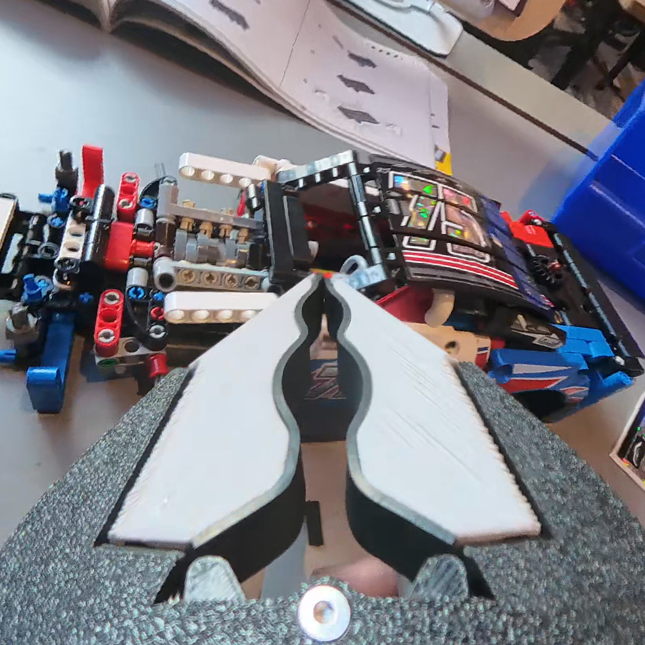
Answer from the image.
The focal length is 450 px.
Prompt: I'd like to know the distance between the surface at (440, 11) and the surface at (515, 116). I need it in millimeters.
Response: 220 millimeters

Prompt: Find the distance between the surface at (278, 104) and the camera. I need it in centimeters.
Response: 32.6 centimeters

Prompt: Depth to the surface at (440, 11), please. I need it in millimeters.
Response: 601 millimeters

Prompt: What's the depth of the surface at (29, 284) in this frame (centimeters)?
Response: 15.3 centimeters

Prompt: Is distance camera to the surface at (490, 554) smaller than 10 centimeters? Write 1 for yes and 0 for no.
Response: 1

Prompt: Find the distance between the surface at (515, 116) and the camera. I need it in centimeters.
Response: 49.9 centimeters

